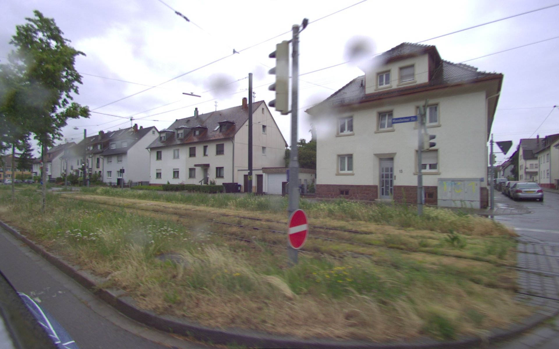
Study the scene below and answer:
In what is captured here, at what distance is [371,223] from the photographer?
978cm

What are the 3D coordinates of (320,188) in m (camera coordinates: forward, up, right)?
(22.52, -1.10, 3.54)

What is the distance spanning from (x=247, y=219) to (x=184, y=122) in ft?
132

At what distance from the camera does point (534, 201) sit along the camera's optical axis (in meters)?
21.7

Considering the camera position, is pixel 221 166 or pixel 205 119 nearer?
pixel 221 166

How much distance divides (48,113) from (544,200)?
100.0 ft

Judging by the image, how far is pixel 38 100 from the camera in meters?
9.24

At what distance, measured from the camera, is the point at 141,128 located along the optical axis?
199 feet

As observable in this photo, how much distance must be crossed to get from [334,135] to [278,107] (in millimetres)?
17859

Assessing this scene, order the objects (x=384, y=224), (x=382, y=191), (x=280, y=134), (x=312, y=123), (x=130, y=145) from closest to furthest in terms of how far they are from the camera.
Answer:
(x=384, y=224)
(x=382, y=191)
(x=280, y=134)
(x=130, y=145)
(x=312, y=123)

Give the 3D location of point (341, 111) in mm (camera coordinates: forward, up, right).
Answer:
(21465, 4461, 4897)

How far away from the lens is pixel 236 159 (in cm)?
3403

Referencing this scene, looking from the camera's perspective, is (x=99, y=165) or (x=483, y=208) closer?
(x=483, y=208)

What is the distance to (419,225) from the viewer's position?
920cm

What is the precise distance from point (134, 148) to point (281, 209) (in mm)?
47594

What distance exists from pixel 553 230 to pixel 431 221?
10.7 feet

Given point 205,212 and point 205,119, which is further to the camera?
point 205,119

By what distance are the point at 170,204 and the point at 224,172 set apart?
693 inches

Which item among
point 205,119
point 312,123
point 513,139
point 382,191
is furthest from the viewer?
point 312,123

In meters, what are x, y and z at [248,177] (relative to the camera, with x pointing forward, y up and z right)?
(32.95, -0.49, -2.99)

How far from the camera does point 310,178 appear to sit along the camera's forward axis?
28.8 m

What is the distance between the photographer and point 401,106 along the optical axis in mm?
18783

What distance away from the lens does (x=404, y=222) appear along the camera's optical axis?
9840 millimetres
